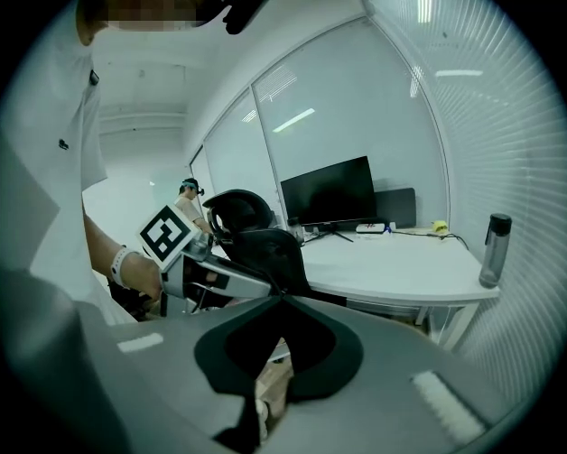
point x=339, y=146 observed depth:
0.826 meters.
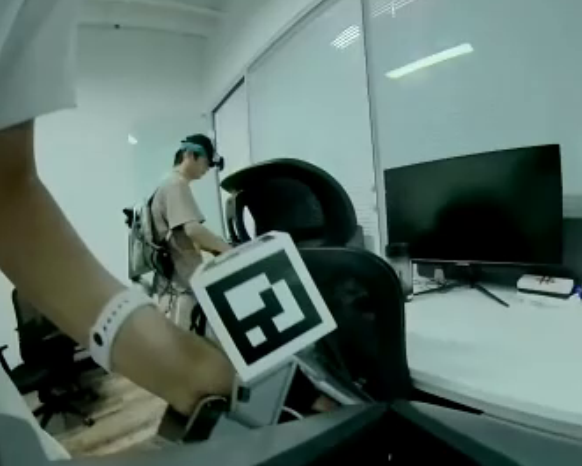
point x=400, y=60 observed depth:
1.034 meters.
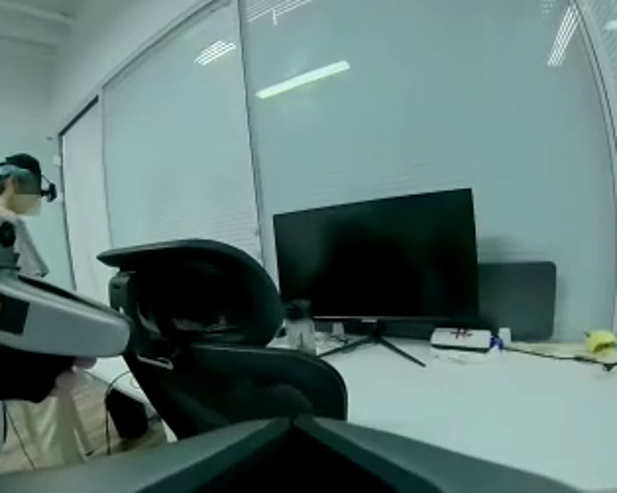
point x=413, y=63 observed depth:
0.902 meters.
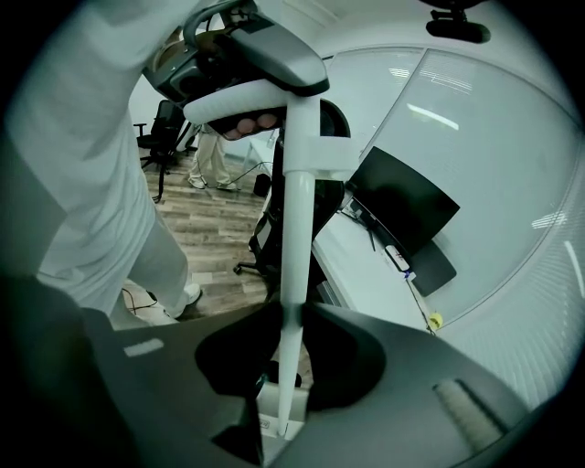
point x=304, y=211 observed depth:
0.090 meters.
